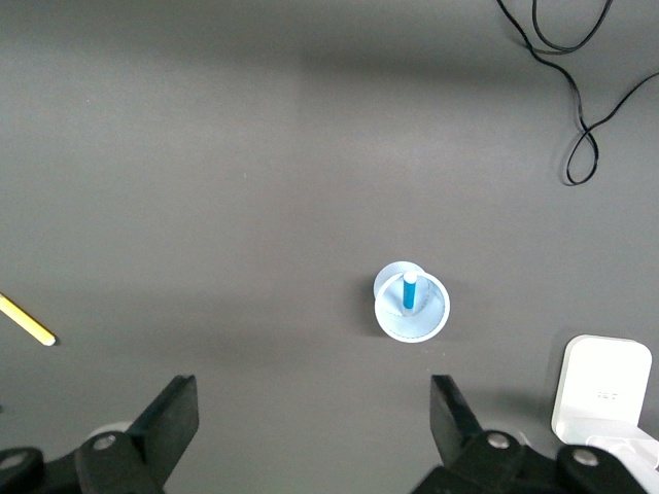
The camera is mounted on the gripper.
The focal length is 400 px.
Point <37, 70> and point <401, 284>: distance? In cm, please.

58.4

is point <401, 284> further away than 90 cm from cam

No

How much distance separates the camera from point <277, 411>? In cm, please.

60.9

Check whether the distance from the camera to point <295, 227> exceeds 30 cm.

Yes

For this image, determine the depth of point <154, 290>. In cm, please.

58.7

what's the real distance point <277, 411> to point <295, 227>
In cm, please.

28.3

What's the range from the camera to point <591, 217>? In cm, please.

56.1

